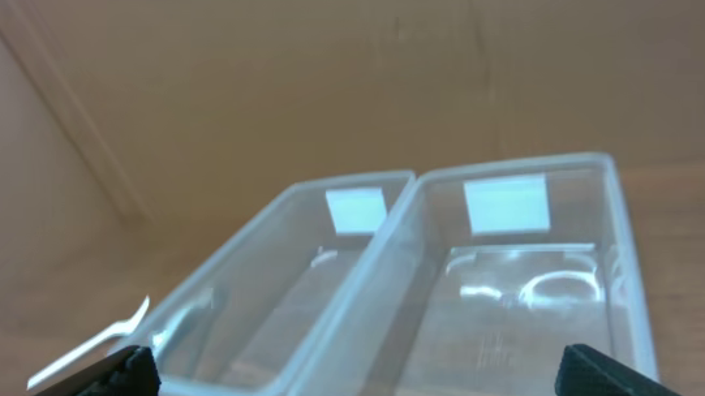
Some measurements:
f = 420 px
Can you tell how far the point at (394, 387) is from the camera (cm)? Format: JSON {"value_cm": 34.8}
Need depth of the point at (499, 30) from the camera. Answer in cm. Format: JSON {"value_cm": 53.2}
Checking: how far is the point at (563, 382) from my camera right now (cm)? Format: JSON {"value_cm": 9.2}
Looking at this photo, what's the depth of the point at (494, 349) (cm)? Format: JSON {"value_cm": 35.1}
Need depth of the point at (652, 39) from the camera. Answer in cm. Format: JSON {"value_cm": 47.8}
distance camera the point at (691, 145)
Answer in cm. Format: JSON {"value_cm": 51.3}
I want to know how far the point at (584, 42) is from the point at (691, 145). Answer in cm. Format: JSON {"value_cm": 18.4}
What's the camera depth reading for the point at (584, 42) (cm)? Format: JSON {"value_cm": 50.4}
